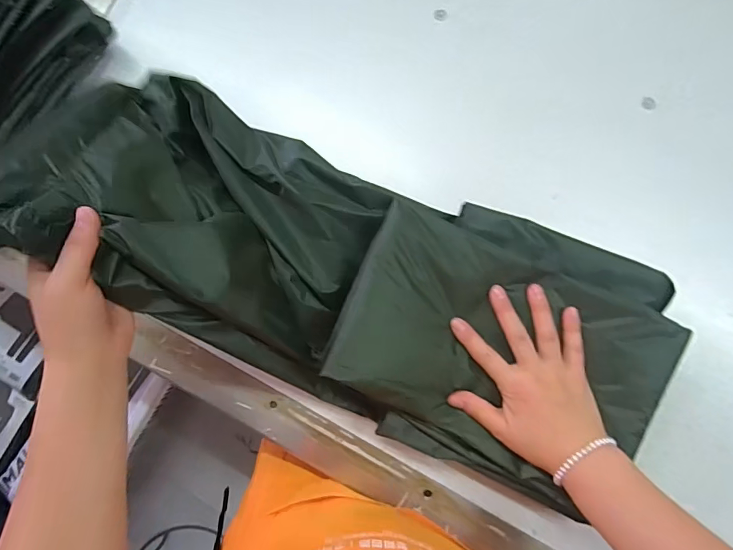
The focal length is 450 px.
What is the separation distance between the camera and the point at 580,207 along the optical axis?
70.9cm

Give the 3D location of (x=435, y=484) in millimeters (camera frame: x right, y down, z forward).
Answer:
(67, 212, 465)

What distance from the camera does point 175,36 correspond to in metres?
0.518

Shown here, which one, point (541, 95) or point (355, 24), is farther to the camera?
point (541, 95)

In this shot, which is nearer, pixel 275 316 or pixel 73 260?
pixel 73 260

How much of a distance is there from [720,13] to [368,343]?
589mm

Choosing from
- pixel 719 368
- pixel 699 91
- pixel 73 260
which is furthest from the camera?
pixel 699 91

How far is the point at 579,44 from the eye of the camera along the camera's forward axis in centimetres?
62.4

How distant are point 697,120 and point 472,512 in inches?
22.70

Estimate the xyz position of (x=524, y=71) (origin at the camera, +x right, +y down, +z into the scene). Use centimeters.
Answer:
(22.4, -29.3, 65.0)

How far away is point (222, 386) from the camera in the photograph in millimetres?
469

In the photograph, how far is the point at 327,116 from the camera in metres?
0.629

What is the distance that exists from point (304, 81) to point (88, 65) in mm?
261

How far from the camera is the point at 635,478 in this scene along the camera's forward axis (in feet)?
1.155

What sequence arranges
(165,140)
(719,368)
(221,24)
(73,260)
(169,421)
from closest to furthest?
1. (73,260)
2. (165,140)
3. (719,368)
4. (221,24)
5. (169,421)

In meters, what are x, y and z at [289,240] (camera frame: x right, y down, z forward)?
(-0.074, -0.032, 0.413)

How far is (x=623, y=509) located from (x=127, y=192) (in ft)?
1.422

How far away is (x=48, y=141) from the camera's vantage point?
0.301 metres

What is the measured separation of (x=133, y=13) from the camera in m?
0.512

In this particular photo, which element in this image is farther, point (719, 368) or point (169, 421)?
point (169, 421)

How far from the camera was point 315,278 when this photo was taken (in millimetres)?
419

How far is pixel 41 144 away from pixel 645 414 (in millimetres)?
524

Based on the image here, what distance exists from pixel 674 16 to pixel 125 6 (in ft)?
2.221
